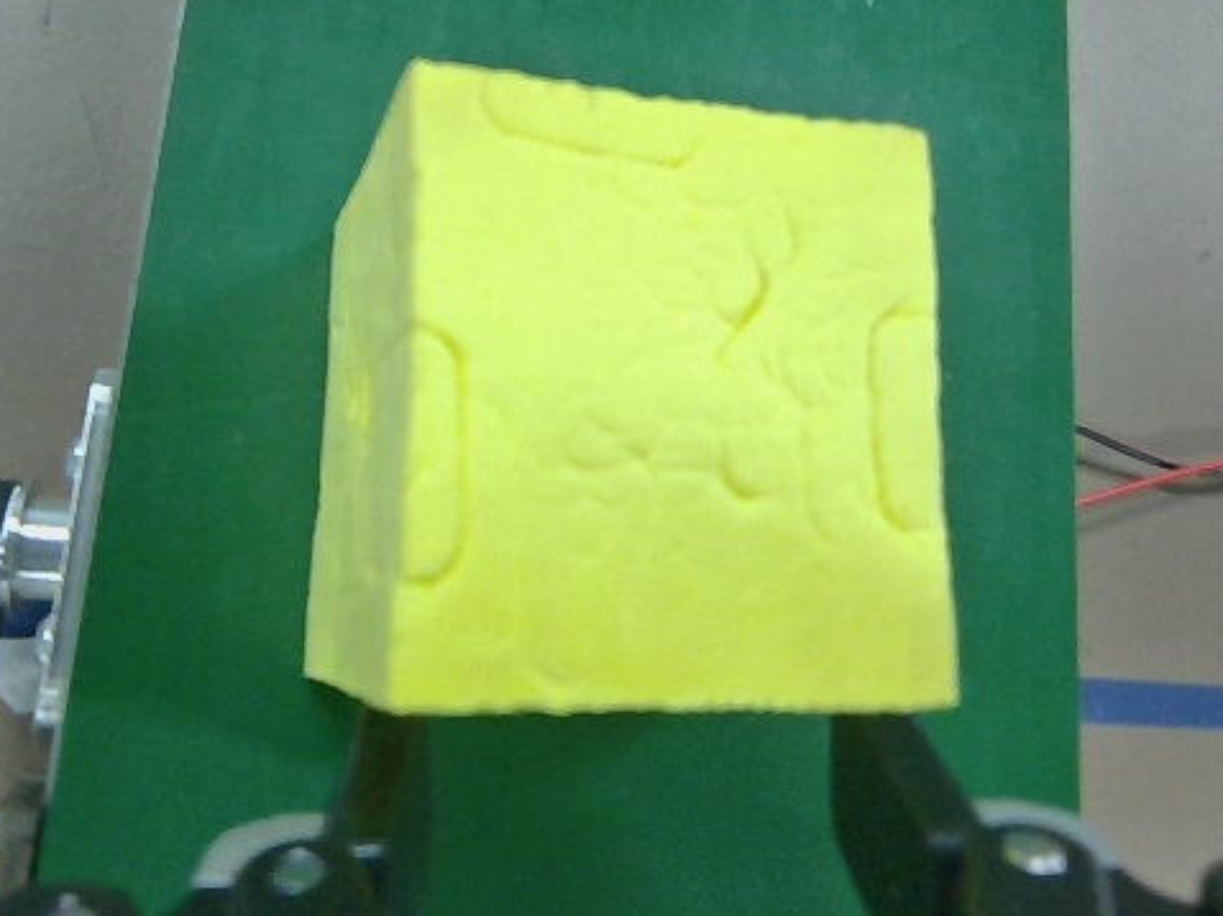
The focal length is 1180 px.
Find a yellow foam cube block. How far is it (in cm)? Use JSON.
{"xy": [635, 395], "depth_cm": 11.7}
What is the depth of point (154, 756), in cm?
15.2
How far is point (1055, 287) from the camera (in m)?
0.198
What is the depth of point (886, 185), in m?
0.129
